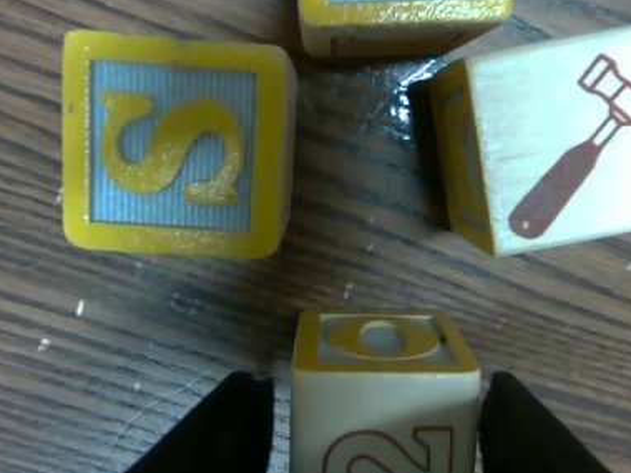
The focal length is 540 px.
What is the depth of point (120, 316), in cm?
10.8
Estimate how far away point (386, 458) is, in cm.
8.2
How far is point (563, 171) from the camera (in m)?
0.078
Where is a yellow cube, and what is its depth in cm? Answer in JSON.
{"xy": [178, 107], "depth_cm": 7.4}
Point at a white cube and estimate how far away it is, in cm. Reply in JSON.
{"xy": [384, 375], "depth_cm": 8.1}
